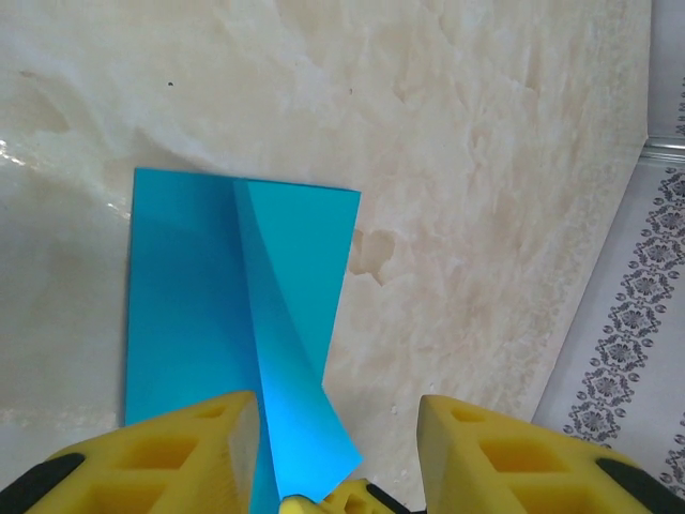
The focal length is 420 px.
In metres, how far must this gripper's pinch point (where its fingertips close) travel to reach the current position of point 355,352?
0.139

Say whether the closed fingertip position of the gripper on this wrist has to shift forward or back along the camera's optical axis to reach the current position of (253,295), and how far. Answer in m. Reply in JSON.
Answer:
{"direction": "forward", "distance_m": 0.066}

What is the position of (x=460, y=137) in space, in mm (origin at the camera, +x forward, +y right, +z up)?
(248, 74, 73)

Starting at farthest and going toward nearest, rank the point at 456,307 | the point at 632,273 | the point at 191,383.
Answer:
the point at 632,273
the point at 456,307
the point at 191,383

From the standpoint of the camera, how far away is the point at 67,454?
2.57 inches

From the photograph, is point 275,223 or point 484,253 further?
point 484,253

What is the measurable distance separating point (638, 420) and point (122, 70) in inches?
31.59

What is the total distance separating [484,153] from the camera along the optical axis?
277 millimetres

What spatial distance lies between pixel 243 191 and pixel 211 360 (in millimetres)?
63

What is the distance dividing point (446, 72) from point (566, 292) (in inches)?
18.58

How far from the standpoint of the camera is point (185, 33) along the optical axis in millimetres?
119

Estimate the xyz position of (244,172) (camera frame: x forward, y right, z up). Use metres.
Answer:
(0.147, -0.032, 0.031)

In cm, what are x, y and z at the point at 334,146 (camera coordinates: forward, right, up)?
(17.5, 0.0, 4.8)

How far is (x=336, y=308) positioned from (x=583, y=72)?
0.346 meters

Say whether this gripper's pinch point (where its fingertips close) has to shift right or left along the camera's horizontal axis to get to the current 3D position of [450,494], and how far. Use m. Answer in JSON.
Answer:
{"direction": "right", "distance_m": 0.019}

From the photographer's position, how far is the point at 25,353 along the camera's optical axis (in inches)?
4.43

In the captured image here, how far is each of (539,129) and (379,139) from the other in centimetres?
20.9

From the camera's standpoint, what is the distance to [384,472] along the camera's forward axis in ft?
1.006

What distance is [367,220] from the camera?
20.5 centimetres

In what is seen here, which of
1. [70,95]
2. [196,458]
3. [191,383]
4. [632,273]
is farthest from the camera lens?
[632,273]

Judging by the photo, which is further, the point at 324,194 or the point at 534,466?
the point at 324,194

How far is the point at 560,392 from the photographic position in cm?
70.7

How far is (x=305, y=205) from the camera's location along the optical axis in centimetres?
16.7

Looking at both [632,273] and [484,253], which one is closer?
[484,253]

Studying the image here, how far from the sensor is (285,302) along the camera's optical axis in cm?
17.3

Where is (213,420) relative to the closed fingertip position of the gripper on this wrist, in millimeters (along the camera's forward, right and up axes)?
(-17, -23, 5)

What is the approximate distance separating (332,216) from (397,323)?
10.3cm
